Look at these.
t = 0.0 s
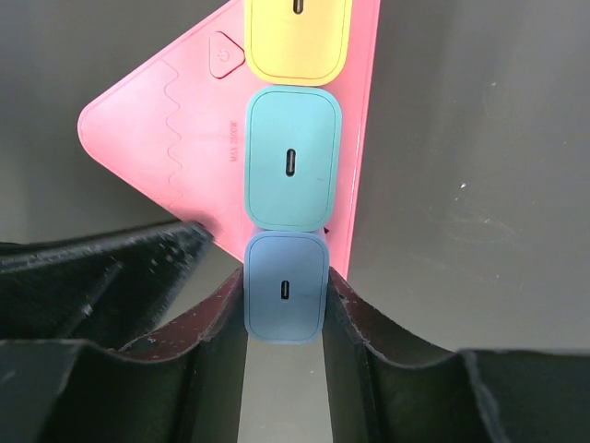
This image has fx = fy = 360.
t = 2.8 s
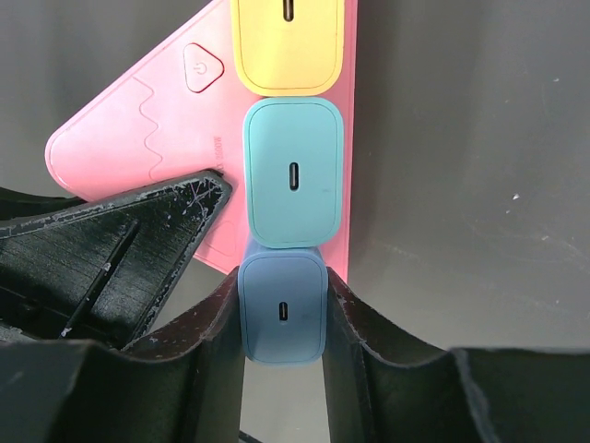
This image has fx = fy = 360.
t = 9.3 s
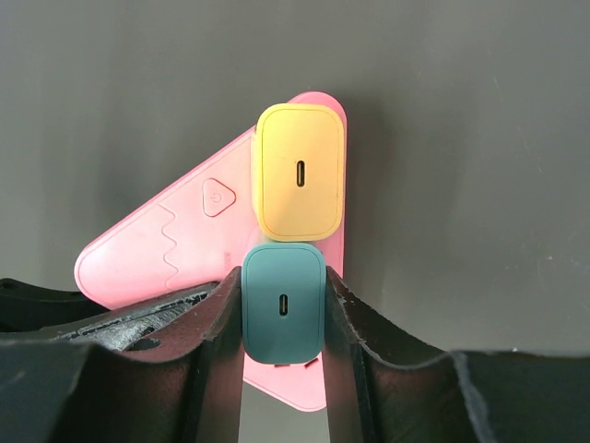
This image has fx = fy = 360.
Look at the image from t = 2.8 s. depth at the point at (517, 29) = 13.0 cm.
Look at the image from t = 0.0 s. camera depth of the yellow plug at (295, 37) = 10.5 cm.
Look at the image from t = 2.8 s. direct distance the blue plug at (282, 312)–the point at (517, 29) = 13.1 cm.
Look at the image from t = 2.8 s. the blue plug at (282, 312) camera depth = 9.5 cm.
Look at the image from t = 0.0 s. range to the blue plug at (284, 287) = 12.9 cm.
